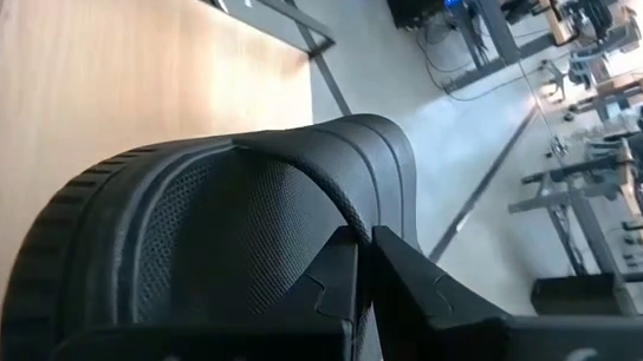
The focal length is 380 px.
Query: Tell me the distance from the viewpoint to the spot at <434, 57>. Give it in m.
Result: That's 2.905 m.
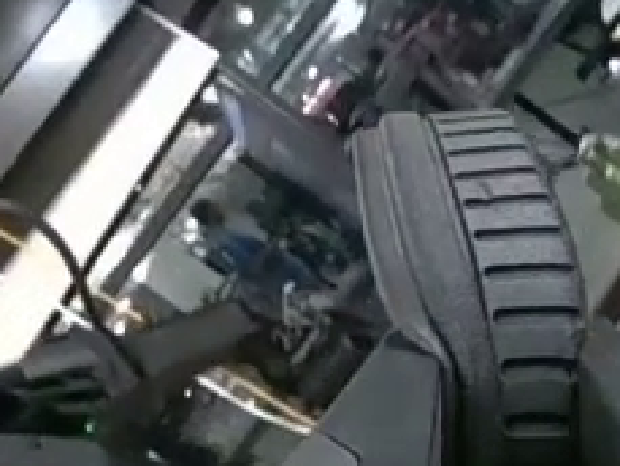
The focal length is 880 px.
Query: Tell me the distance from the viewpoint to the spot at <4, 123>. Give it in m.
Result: That's 3.569 m.
